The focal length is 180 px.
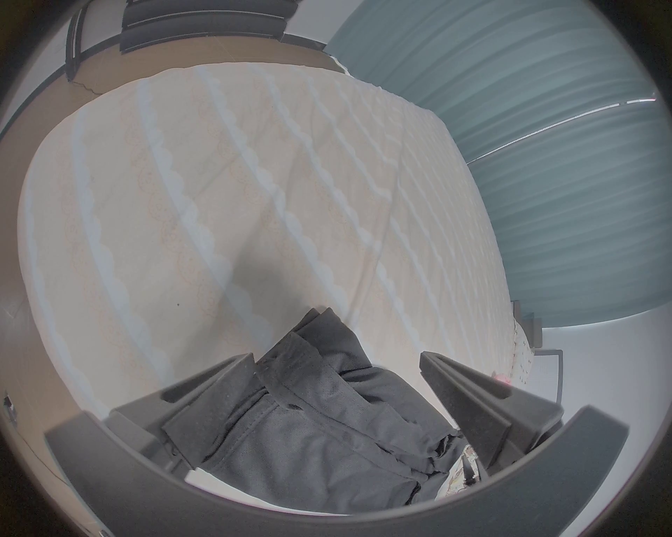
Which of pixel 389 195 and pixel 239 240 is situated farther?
pixel 389 195

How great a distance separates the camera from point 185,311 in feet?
0.35

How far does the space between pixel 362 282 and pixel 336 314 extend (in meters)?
0.05

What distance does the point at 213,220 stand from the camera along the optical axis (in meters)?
0.13

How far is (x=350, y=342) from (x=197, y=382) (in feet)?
0.43

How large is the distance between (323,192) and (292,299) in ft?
0.41

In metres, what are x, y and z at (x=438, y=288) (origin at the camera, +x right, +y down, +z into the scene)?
(0.187, 0.037, 0.303)

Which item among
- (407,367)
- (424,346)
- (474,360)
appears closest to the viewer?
(407,367)

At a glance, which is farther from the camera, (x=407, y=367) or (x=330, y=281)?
(x=407, y=367)

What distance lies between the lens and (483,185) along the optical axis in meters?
1.03

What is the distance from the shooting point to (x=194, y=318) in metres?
0.11

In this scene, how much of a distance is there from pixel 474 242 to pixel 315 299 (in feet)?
2.02

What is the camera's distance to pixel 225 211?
5.33 inches

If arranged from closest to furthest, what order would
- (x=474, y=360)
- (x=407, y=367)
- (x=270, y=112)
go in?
(x=270, y=112) < (x=407, y=367) < (x=474, y=360)

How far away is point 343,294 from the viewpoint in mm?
188

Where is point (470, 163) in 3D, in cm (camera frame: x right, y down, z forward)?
(98.3, -76.2, 101.2)

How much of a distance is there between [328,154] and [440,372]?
254mm

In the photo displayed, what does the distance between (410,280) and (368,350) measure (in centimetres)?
12.4

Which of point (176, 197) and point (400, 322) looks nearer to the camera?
point (176, 197)

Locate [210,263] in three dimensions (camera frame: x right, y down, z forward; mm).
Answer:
(-95, -4, 123)

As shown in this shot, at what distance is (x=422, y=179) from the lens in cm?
36.0

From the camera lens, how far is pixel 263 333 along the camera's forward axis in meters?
0.14

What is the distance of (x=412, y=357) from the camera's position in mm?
235
